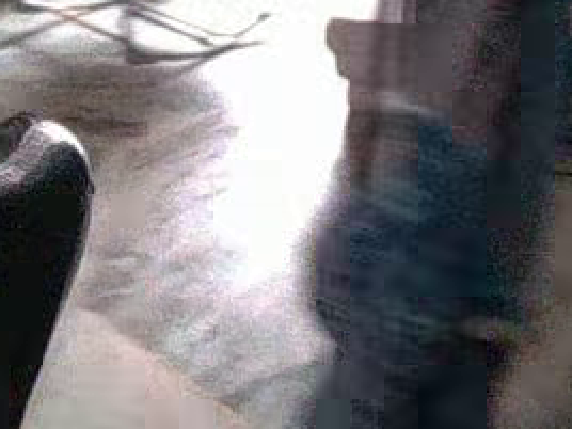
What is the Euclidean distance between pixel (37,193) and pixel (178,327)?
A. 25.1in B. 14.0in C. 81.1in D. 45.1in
D.
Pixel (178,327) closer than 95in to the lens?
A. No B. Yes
B.
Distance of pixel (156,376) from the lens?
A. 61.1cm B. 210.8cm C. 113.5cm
C.
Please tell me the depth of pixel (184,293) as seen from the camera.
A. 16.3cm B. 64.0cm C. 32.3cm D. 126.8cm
D.
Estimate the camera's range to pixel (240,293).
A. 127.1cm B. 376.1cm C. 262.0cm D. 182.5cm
A.
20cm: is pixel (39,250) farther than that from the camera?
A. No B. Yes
A.
